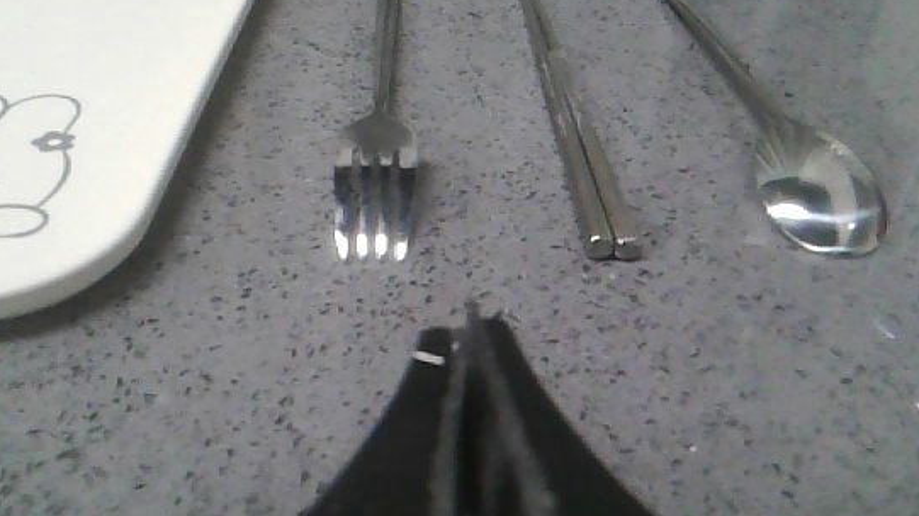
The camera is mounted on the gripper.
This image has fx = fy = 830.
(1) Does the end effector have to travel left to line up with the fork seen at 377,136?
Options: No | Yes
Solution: Yes
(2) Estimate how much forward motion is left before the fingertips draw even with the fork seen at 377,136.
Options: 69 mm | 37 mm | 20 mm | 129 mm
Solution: 129 mm
